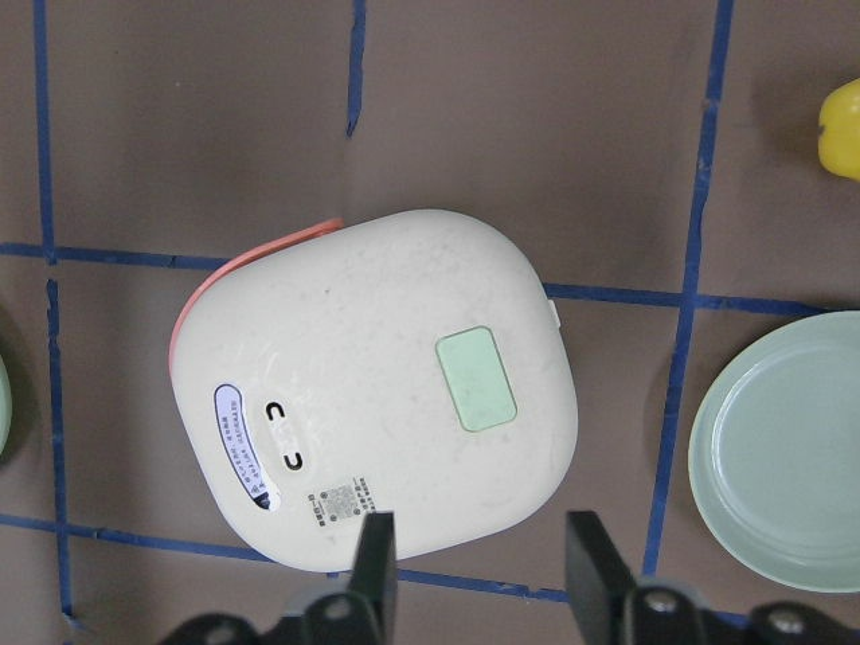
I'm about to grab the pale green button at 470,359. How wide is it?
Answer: approx. 2.6 centimeters
